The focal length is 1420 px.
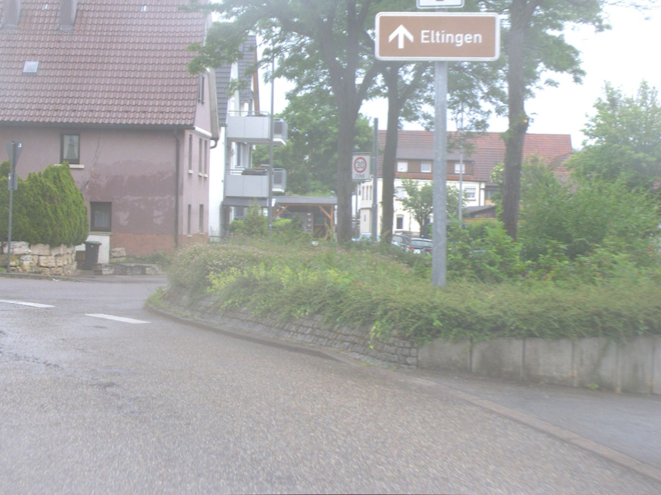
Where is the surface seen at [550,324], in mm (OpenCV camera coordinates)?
(2087, 722, 13434)

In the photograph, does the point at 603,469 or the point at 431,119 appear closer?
the point at 603,469

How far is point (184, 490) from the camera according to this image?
7832mm

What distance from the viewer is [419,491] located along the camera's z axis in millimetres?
7892

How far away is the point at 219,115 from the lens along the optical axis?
5627 cm

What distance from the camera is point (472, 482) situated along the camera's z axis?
813 cm

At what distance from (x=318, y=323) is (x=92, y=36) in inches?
1538

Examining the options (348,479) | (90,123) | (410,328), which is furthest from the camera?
(90,123)

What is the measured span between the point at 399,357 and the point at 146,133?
1474 inches

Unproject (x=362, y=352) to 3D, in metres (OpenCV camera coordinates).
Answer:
(0.33, 1.07, 14.53)

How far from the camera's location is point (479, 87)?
1100 inches

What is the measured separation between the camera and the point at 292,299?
16.5 metres

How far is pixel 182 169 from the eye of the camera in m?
50.1

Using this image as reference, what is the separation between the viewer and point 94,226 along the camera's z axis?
4265 centimetres

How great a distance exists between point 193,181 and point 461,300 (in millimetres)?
36524

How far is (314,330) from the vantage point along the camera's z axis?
1561 centimetres

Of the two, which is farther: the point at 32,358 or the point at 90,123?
the point at 90,123

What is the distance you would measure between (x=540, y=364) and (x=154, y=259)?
37061 mm

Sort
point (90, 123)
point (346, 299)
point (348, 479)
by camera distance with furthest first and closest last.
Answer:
point (90, 123) > point (346, 299) > point (348, 479)

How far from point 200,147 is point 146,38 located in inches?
187

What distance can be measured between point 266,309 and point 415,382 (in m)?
4.47

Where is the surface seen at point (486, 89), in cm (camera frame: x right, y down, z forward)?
(270, -272, 2450)

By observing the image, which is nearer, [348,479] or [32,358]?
[348,479]
